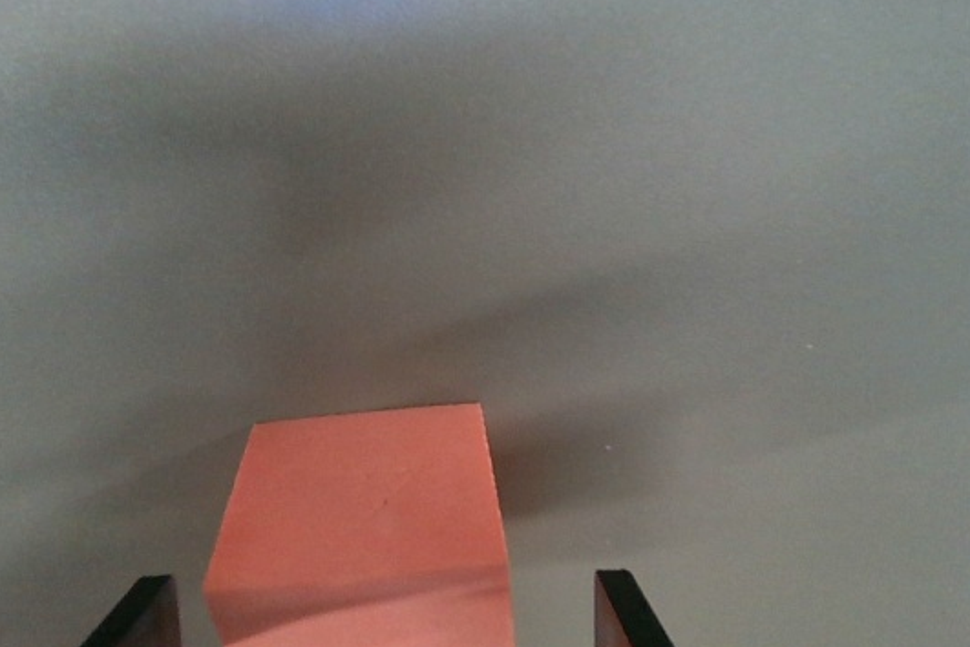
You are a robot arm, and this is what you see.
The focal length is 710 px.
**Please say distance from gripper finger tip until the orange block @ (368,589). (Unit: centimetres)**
Roughly 2.2 centimetres.

